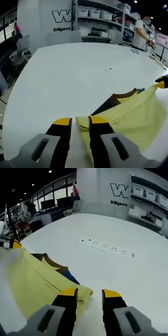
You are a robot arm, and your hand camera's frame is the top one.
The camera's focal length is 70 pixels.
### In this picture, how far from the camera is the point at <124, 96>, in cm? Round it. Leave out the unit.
23

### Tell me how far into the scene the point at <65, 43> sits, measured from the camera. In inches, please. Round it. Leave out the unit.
31

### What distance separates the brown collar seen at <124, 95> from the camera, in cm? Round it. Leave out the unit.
23

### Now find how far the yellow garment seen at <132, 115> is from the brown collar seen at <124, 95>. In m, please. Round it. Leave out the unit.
0.08

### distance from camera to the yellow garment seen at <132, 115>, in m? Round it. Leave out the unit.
0.17

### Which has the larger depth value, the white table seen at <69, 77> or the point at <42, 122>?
white table seen at <69, 77>

